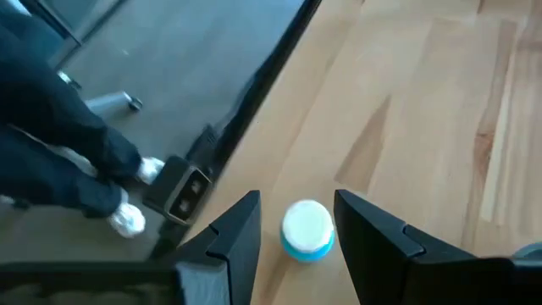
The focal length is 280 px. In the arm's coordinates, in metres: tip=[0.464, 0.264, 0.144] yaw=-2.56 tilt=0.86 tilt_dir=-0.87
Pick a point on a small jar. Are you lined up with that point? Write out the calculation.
Small jar: at (308, 229)
Going straight down, the gripper lands at: (307, 225)
Offset right in the image: about 0.000 m
Offset up in the image: about -0.001 m
Image right, in the arm's axes = (cos(yaw), sin(yaw)) = (cos(-2.56), sin(-2.56)) = (-0.836, -0.549)
Image up, in the arm's axes = (-sin(yaw), cos(yaw)) = (0.549, -0.836)
Move = offset right * image right + offset up * image up = 0.000 * (-0.836, -0.549) + (-0.001) * (0.549, -0.836) = (-0.001, 0.001) m
New position = tip + move = (0.464, 0.264) + (-0.001, 0.001) = (0.463, 0.265) m
Length of the move = sqrt((-0.001)^2 + 0.001^2) = 0.001 m
Lined up (within 0.02 m)? 0.001 < 0.02, so yes
